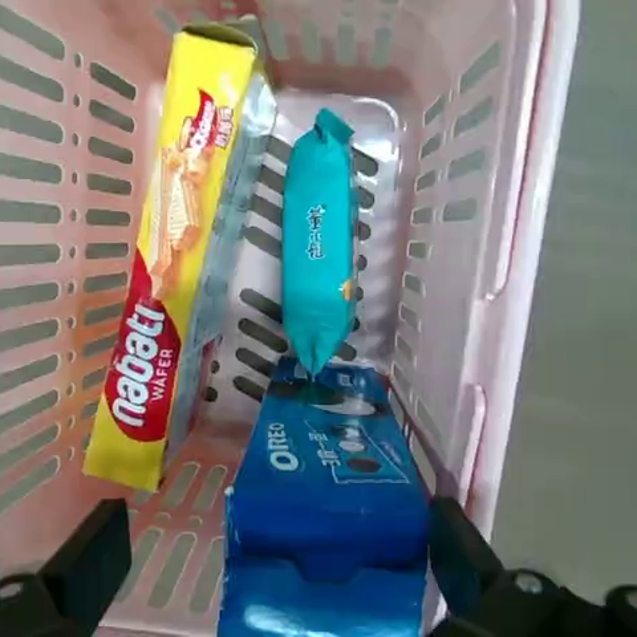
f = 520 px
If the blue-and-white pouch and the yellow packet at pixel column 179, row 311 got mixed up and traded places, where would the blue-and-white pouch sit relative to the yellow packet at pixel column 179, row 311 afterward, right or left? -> Left.
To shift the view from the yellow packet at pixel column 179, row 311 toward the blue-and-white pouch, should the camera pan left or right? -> Right.
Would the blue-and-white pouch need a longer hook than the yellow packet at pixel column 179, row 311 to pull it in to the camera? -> No.
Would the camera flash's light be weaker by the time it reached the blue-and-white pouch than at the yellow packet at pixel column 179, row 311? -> No.
